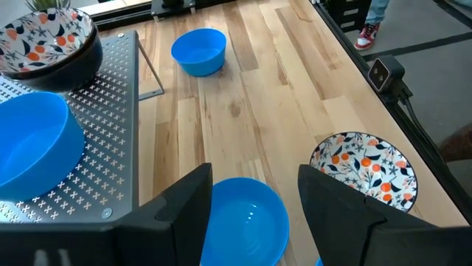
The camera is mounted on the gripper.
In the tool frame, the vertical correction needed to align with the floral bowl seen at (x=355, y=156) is 4 in down.
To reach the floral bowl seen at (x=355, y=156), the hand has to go right.
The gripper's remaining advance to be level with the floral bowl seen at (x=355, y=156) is 9 in.
